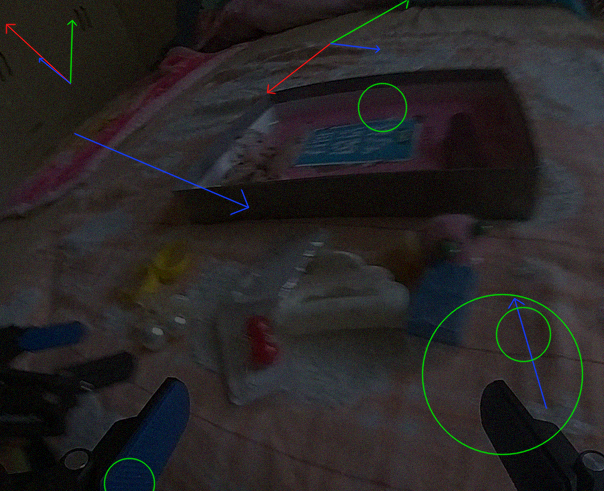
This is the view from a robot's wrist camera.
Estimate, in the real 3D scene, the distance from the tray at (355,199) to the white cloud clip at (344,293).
0.081 m
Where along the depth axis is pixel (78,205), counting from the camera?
0.528 m
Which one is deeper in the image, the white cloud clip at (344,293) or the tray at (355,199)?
the tray
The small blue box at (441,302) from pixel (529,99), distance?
0.320 m
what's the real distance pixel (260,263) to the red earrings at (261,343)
0.080 m
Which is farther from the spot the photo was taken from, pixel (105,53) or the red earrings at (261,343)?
pixel (105,53)
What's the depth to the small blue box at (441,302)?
0.174 m
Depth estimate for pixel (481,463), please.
0.127 m
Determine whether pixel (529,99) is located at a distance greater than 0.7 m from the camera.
no
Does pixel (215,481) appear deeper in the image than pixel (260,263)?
no
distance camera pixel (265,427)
0.177 m
